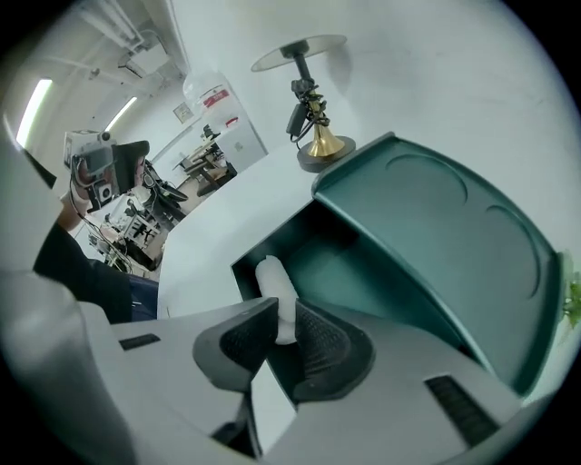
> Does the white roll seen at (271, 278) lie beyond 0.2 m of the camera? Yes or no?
No.
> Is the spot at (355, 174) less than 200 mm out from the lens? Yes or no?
Yes.
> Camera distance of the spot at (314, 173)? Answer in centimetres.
27.3 cm, roughly.
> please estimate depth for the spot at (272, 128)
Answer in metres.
It's roughly 0.650 m from the lens.
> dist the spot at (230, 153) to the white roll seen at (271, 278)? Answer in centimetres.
Close to 119.4 cm.
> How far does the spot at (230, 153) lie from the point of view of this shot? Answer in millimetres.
Estimated at 984 mm.
